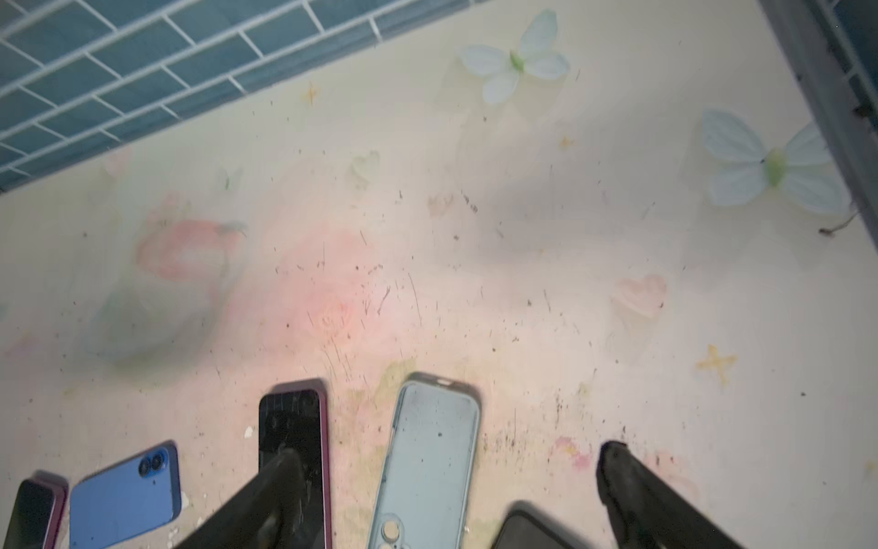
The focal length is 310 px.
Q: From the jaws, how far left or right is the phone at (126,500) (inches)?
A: left by 13.3
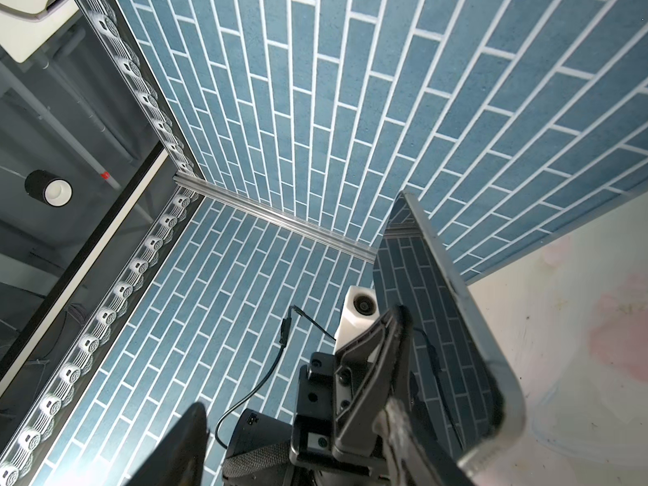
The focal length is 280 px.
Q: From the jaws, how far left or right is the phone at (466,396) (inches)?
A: right by 2.6
